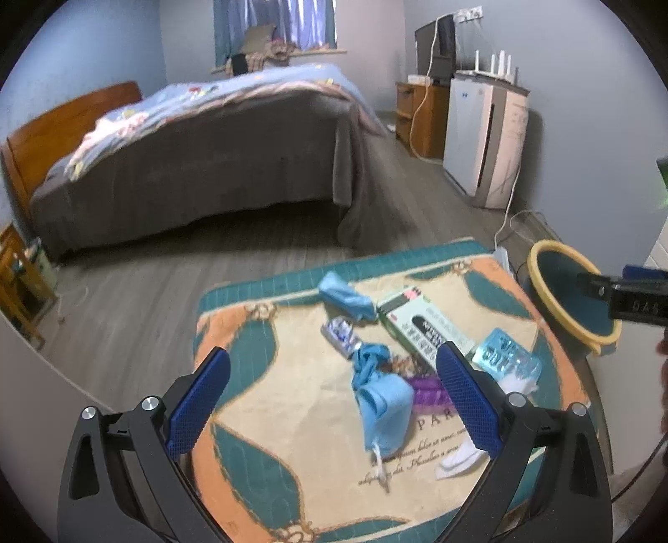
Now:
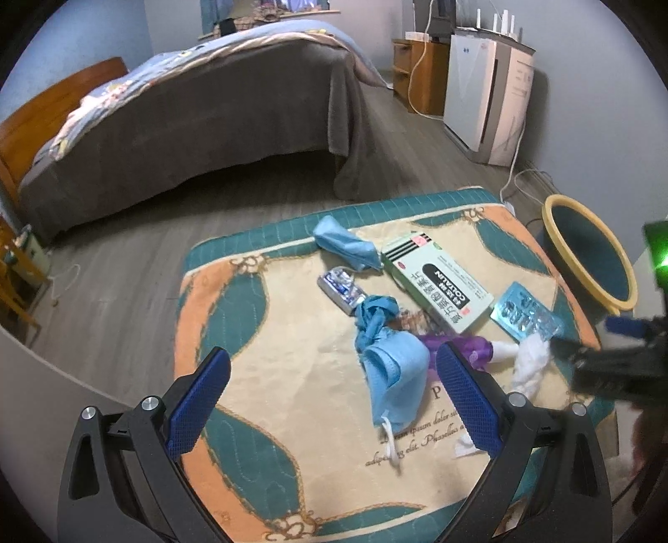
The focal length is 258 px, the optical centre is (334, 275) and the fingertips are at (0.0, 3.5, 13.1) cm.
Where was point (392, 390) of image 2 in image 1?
[380, 421]
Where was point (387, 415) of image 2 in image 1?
[377, 442]
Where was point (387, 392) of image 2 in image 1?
[376, 422]
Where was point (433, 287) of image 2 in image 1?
[420, 336]
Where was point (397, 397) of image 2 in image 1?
[385, 427]
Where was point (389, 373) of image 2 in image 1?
[378, 407]
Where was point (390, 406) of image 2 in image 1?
[380, 434]
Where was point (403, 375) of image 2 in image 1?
[389, 409]
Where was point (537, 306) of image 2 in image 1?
[516, 348]
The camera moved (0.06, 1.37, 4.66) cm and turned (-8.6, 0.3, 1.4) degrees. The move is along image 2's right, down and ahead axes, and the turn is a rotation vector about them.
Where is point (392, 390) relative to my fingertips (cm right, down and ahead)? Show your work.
Same point in image 1: (380, 421)
Lens distortion: too large to triangulate
Depth ≈ 17.0 cm
Right of the camera ≈ 4.2 cm
Down from the camera ≈ 8.3 cm
Offset = (right, down, depth) - fingertips = (4.2, 8.3, 17.0) - (0.0, 3.5, 13.1) = (4.2, 4.8, 3.9) cm
If I closed now, would that point be between the fingertips? no
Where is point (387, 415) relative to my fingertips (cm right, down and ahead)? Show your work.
Same point in image 1: (377, 442)
Lens distortion: too large to triangulate
Depth ≈ 17.7 cm
Right of the camera ≈ 4.1 cm
Down from the camera ≈ 10.9 cm
Offset = (right, down, depth) - fingertips = (4.1, 10.9, 17.7) - (0.0, 3.5, 13.1) = (4.1, 7.4, 4.6) cm
If I closed now, would that point be between the fingertips? no
